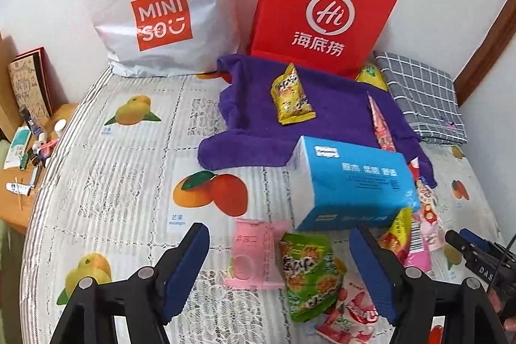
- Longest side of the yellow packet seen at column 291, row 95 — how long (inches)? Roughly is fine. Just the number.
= 3
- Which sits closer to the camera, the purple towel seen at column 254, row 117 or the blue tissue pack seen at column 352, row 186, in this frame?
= blue tissue pack
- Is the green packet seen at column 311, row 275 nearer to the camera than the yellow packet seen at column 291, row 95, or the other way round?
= green packet
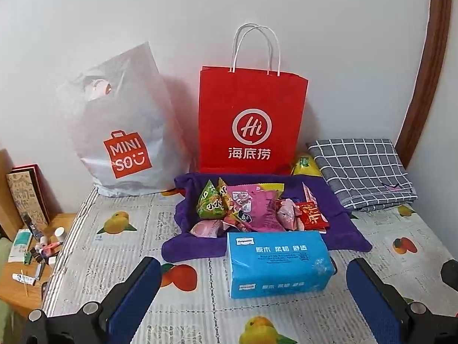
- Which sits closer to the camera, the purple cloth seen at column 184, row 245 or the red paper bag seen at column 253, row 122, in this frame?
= purple cloth
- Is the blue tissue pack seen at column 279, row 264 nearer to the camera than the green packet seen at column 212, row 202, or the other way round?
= blue tissue pack
